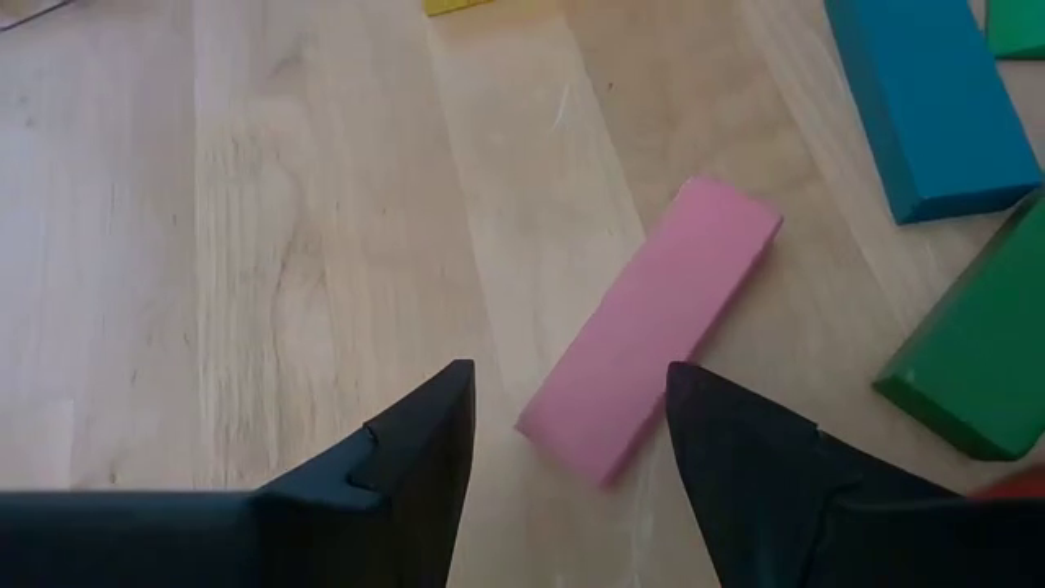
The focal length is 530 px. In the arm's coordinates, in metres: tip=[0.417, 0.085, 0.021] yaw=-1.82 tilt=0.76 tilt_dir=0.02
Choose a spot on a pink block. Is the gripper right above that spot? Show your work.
Pink block: at (653, 324)
Spot straight below the gripper: (583, 400)
Gap right in the picture: about 0.017 m
Gap up in the picture: about 0.016 m
Picture right, in the arm's axes = (cos(yaw), sin(yaw)) = (cos(-1.82), sin(-1.82)) = (-0.247, -0.969)
Picture up, in the arm's axes = (-sin(yaw), cos(yaw)) = (0.969, -0.247)
Move = gap right * picture right + gap up * picture up = 0.017 * (-0.247, -0.969) + 0.016 * (0.969, -0.247) = (0.011, -0.020) m
Goal = tip + move = (0.417, 0.085) + (0.011, -0.020) = (0.428, 0.065) m
Distance to move = sqrt(0.011^2 + (-0.020)^2) = 0.023 m
Lined up (within 0.02 m)? 0.023 >= 0.02, so no
